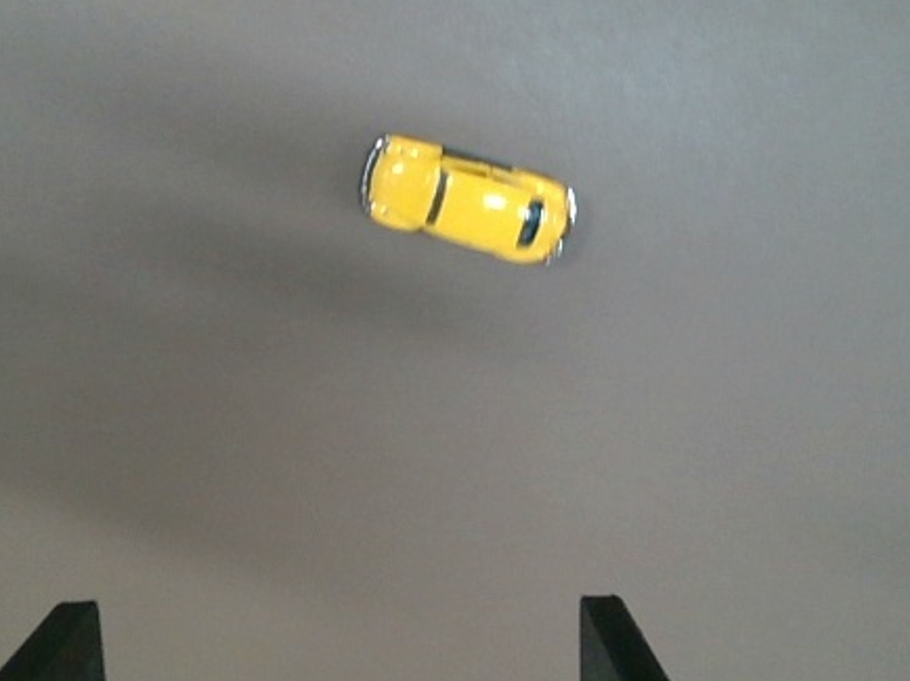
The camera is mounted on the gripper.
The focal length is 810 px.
Depth of the car from the viewer? A rough figure will do.
Answer:
0.40 m
Operator question: how far should I jog the arm left/right and up/down to center on the car? A rough figure will do.
Answer:
Right by 0.05 m and up by 0.09 m
